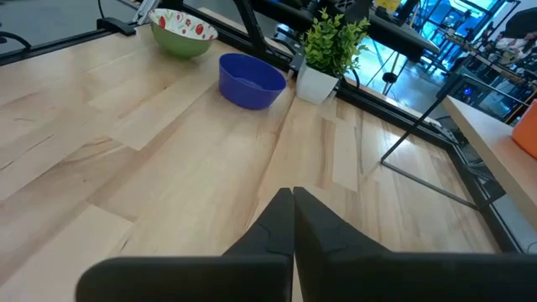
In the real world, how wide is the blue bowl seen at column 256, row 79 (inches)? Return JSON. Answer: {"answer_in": 3.9}
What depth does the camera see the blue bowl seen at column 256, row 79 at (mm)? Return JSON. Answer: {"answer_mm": 507}
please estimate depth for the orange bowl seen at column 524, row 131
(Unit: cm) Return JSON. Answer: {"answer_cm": 31.7}
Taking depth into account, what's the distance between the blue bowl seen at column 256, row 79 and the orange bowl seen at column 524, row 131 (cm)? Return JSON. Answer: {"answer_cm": 39.1}
